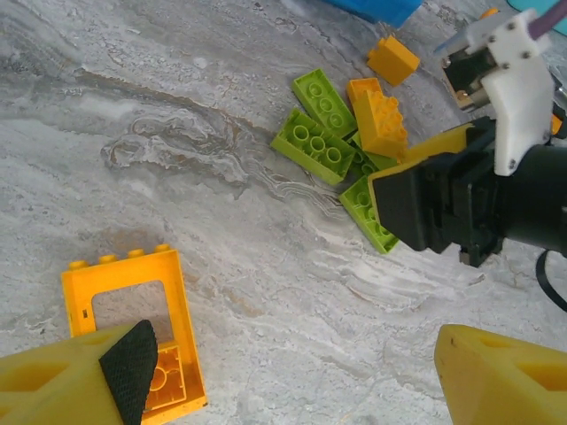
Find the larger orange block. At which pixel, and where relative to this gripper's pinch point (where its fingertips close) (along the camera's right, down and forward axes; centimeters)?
[128,310], offset (-10.6, 2.9, 13.5)

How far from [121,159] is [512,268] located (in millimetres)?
383

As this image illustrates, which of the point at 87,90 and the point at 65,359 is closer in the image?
the point at 65,359

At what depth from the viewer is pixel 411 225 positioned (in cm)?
22.3

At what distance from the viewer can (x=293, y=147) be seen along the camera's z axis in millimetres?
271

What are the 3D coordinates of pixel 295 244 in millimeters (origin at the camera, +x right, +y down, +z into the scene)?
(6, 25, 279)

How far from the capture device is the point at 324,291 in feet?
0.920

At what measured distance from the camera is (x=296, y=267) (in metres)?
0.276

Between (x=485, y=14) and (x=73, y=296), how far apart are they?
490mm

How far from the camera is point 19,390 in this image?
0.062 m

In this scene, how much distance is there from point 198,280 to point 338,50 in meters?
0.252

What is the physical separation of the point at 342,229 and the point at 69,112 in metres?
0.223

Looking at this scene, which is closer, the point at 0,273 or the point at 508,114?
the point at 508,114

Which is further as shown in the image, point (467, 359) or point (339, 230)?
point (339, 230)

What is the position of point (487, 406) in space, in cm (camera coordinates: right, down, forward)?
(4.0, 3.9, 6.9)

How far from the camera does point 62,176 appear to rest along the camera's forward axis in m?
0.230

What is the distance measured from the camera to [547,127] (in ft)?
0.646

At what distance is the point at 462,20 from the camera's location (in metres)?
0.414
